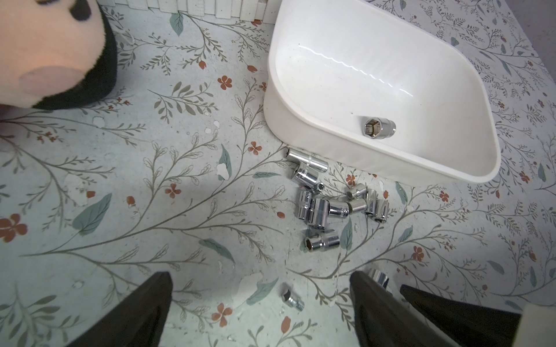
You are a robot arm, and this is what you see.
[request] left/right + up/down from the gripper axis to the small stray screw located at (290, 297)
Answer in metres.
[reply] right by 0.022 m / down by 0.076 m
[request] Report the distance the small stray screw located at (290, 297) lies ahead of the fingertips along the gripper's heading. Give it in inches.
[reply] 1.6 in
